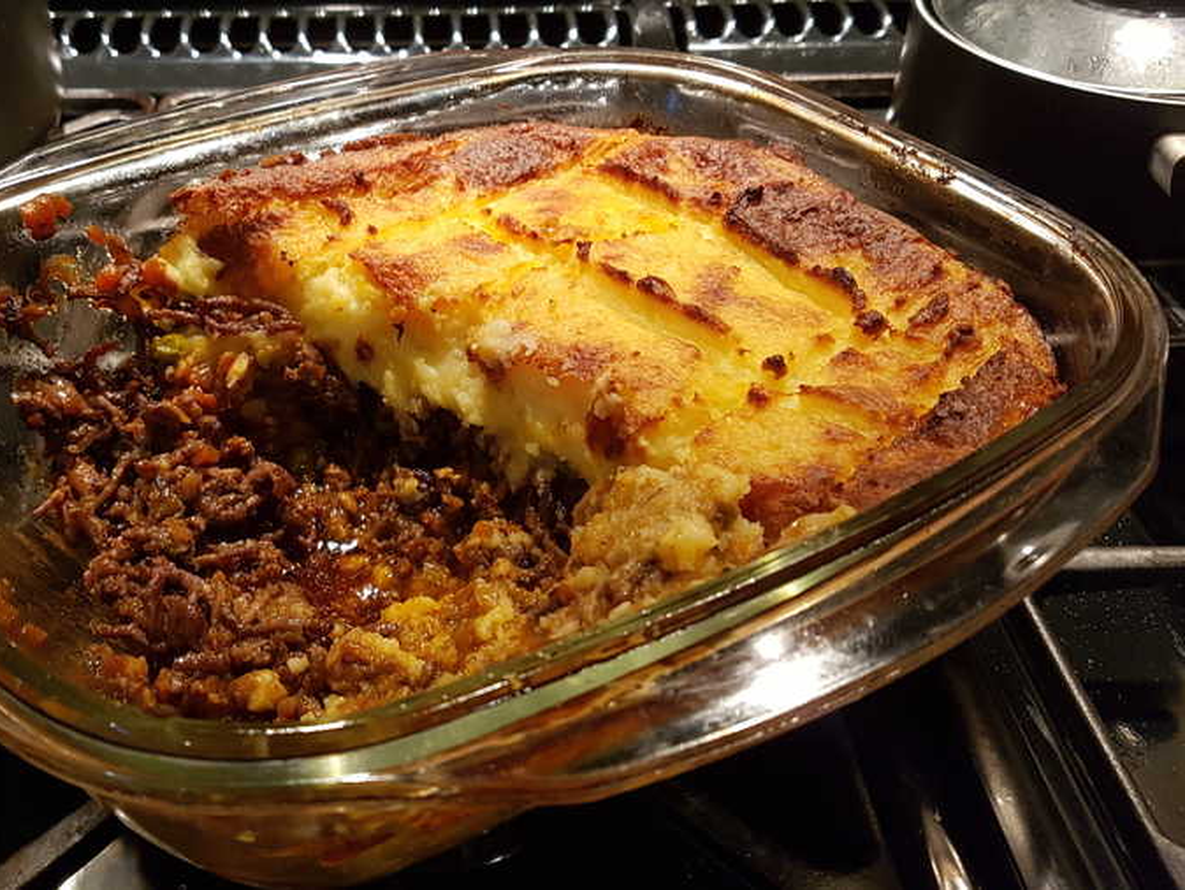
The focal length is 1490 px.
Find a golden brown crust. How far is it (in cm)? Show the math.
Location: (661, 299)
Edge pixels: (176, 194), (1048, 398)
Size in pixels = √((1048 - 176)² + (398 - 194)²) = 896 px
Physical size ≈ 21.0 cm
Distance = focal length · physical size / size in pixels = 1490 · 21.0 / 896 = 34.9 cm
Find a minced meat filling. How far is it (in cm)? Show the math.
Location: (278, 523)
Edge pixels: (14, 396), (547, 634)
Size in pixels = √((547 - 14)² + (634 - 396)²) = 584 px
Physical size ≈ 14.0 cm
Distance = focal length · physical size / size in pixels = 1490 · 14.0 / 584 = 35.7 cm
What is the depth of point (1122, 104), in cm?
38.0
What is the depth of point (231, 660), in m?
0.327
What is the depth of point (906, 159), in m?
0.377
